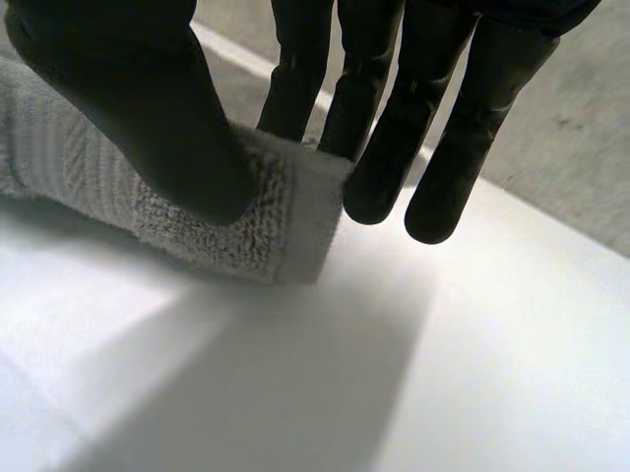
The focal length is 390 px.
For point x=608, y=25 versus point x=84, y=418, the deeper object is point x=608, y=25.
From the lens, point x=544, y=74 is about 0.473 m away.
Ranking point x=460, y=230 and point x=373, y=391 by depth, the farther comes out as point x=460, y=230.
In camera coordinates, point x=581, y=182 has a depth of 0.493 m.
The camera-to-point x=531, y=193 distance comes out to 0.523 m.
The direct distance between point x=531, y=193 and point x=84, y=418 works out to 0.549 m.
